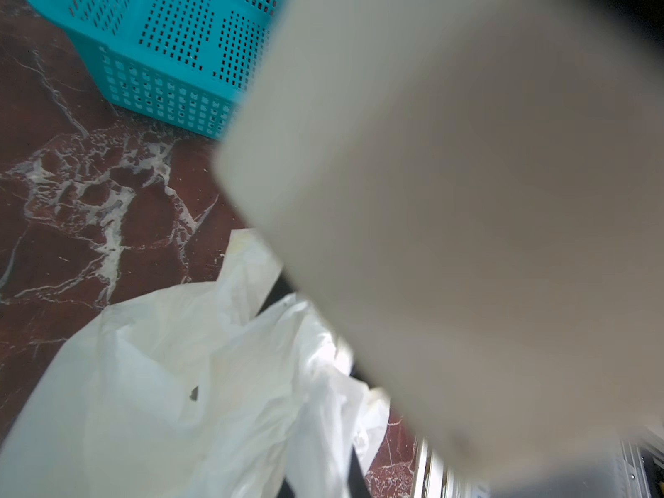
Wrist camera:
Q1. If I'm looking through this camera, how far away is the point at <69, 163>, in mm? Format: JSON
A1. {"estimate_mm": 264}

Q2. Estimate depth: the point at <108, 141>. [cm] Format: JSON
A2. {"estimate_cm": 28.9}

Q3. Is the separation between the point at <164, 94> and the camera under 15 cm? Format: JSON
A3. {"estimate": false}

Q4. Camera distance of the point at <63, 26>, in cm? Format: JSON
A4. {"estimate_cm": 20.3}

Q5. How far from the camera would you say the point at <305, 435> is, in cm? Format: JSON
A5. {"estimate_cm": 7.6}

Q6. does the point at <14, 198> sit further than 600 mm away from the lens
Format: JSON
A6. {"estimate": false}

